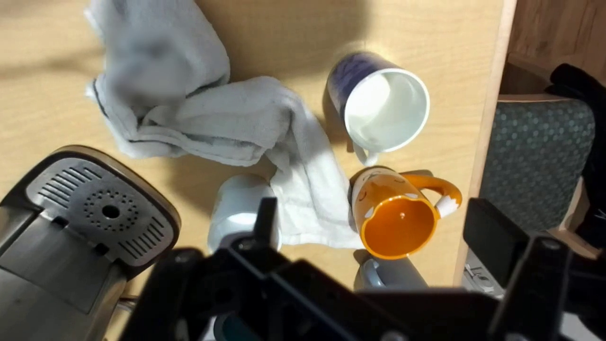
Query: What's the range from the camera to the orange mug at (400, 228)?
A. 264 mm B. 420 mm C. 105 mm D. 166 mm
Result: B
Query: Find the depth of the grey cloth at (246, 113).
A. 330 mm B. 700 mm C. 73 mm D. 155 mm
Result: A
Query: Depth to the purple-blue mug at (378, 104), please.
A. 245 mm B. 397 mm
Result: B
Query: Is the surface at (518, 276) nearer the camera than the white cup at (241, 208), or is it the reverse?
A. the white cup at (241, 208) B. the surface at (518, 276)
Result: B
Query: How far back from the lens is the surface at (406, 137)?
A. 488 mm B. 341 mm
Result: B
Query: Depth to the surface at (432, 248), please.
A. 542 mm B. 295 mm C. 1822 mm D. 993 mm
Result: A
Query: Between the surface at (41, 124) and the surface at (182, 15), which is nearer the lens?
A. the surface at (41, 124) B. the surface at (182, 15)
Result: B
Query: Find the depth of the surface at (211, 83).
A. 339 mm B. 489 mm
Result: A
